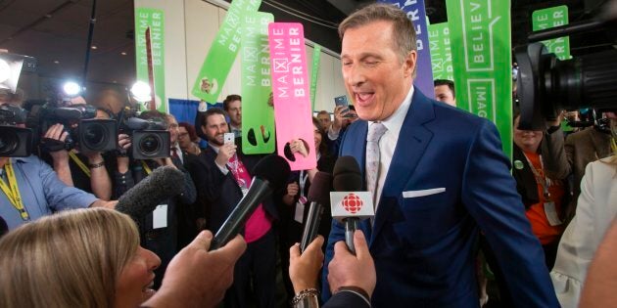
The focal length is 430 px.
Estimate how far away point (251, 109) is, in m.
2.058
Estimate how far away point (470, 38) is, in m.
1.392
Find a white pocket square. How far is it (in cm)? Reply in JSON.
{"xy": [423, 193], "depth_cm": 108.5}
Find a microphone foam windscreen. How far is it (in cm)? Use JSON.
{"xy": [151, 192], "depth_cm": 102.0}
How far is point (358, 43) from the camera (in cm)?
116.0
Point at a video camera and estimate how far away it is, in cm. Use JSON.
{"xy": [79, 127], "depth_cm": 159.6}
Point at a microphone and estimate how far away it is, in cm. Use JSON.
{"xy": [350, 198], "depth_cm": 88.9}
